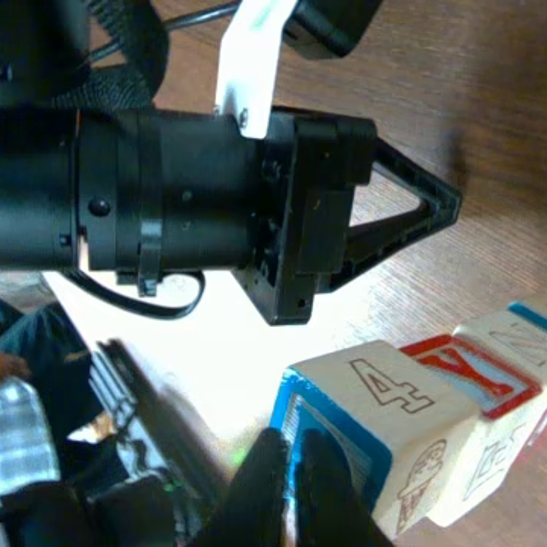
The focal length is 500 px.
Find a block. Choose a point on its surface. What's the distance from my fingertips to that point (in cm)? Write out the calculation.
Where the fingertips would meet: pixel (289, 453), depth ≈ 9.5 cm
Block: pixel (357, 394), depth ≈ 9.5 cm
Forward = object depth - fingertip depth = 9.5 - 9.5 = 0.0 cm
Right of the fingertips ≈ 1.3 cm
Down from the fingertips ≈ -1.1 cm
Total distance = √(forward² + right² + down²) = √(0.0² + 1.3² + (-1.1)²) = 1.7 cm
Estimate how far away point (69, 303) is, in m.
0.638
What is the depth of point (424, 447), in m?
0.091
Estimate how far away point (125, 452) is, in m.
0.465
